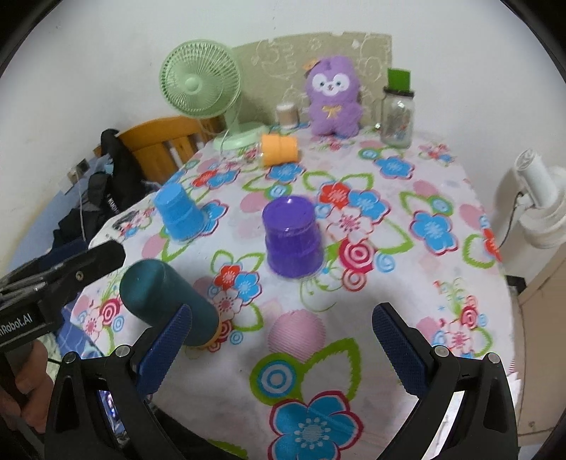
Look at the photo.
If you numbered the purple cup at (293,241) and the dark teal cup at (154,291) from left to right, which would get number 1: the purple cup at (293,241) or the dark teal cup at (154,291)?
the dark teal cup
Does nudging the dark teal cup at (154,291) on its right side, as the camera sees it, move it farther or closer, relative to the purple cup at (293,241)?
farther
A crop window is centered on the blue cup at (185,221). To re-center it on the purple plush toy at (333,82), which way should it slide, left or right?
right
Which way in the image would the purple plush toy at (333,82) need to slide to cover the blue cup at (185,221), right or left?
left
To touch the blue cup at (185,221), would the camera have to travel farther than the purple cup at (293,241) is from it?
yes
